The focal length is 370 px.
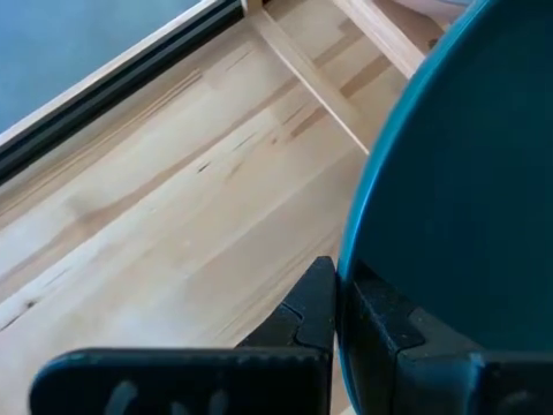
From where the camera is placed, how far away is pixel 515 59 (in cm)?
9.7

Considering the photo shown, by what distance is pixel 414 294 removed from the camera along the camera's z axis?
11.5 cm

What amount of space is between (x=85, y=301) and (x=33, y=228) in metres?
0.086

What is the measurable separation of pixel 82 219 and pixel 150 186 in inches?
2.74

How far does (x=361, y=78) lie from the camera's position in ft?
1.264

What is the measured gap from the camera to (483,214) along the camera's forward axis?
0.374 ft

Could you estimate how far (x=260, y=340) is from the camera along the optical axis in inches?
2.43

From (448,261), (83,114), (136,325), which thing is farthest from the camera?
(83,114)

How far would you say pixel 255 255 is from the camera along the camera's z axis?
354 millimetres

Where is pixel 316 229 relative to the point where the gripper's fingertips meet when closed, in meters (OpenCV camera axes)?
(0.019, 0.002, 0.248)

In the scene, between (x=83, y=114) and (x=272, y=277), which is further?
(x=83, y=114)

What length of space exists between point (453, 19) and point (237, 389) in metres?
0.224

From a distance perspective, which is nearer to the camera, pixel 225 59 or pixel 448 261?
pixel 448 261

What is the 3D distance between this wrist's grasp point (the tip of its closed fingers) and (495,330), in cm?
6.8

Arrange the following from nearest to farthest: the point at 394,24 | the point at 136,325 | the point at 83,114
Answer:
1. the point at 394,24
2. the point at 136,325
3. the point at 83,114

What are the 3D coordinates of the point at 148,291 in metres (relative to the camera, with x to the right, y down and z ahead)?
(-0.117, 0.077, 0.351)

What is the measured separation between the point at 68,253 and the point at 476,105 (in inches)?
14.45

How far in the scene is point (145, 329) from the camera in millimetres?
345

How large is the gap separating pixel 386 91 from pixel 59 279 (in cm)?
36.6

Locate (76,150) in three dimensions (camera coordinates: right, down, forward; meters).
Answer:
(-0.194, -0.056, 0.380)

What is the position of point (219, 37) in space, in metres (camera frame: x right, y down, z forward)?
(-0.059, -0.179, 0.400)

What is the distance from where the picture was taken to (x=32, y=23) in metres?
1.420

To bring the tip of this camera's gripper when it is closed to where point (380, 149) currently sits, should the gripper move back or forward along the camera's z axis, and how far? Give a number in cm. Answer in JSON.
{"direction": "back", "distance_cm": 1.8}

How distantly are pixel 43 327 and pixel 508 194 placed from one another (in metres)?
0.385

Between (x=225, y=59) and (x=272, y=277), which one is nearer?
(x=272, y=277)

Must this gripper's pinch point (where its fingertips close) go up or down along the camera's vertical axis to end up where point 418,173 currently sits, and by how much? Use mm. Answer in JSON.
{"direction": "up", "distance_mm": 30}

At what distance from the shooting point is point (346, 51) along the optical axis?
39.2 centimetres
